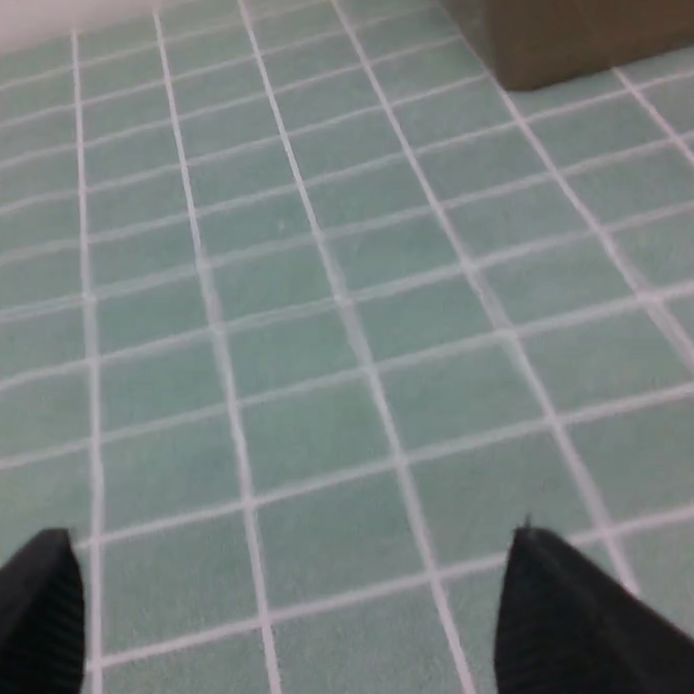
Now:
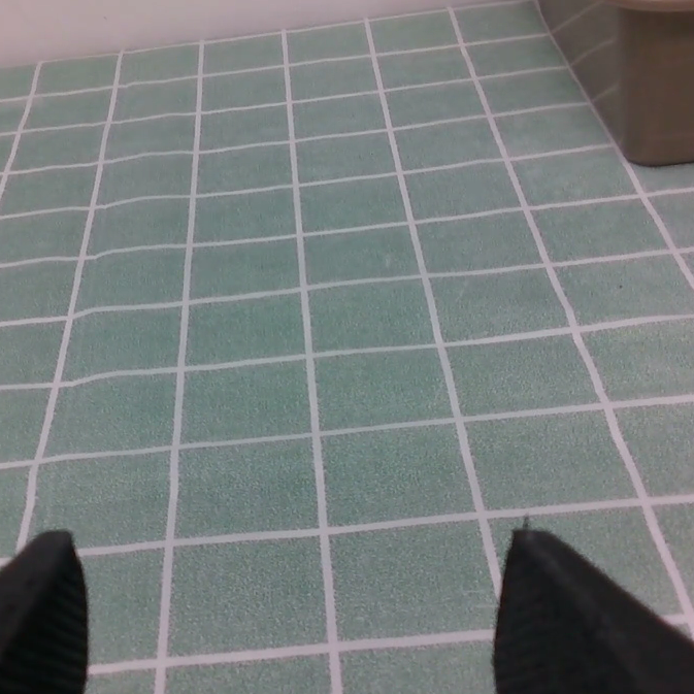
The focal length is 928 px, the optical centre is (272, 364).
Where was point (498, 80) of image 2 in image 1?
[370, 27]
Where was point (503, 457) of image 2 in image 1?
[414, 399]
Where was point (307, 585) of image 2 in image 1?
[237, 556]
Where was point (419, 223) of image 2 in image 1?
[307, 183]
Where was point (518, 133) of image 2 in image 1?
[394, 77]
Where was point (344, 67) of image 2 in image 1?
[218, 36]
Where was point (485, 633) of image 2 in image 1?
[411, 580]
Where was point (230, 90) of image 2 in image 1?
[107, 76]
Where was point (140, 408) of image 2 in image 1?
[56, 406]
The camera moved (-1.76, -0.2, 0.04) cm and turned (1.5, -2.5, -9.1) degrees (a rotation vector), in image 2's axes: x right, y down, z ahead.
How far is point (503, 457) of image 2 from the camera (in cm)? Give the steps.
Match in image 1: (414, 399)
Lens distortion: small
Corrected for the turn = (414, 399) rotated by (-1.5, 2.5, 9.1) degrees = (446, 449)
Parallax in x = 446 - 503 = -57 px
Pixels from centre = 446 - 272 = 174 px
Depth = (focal length * move right - pixels from centre * move ahead) / parallax = (928 * (-1.76) - 174 * 0.04) / (-57) = (-1633.28 - 6.96) / (-57) = -1640.24 / (-57) = 28.8 cm
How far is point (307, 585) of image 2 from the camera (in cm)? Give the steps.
Match in image 1: (237, 556)
Lens distortion: small
Corrected for the turn = (237, 556) rotated by (-1.5, 2.5, 9.1) degrees = (245, 576)
Parallax in x = 245 - 307 = -62 px
Pixels from centre = 245 - 272 = -27 px
Depth = (focal length * move right - pixels from centre * move ahead) / parallax = (928 * (-1.76) - (-27) * 0.04) / (-62) = (-1633.28 - (-1.08)) / (-62) = -1632.2 / (-62) = 26.3 cm
